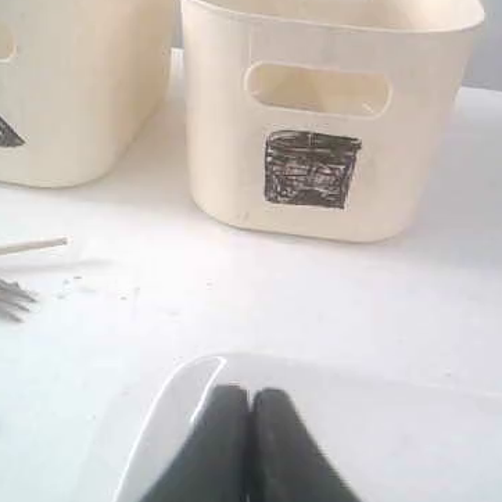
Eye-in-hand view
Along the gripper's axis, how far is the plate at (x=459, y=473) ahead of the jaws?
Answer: 158 mm.
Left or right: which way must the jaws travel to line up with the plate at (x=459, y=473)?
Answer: Right.
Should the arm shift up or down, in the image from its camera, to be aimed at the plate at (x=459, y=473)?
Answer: Down.
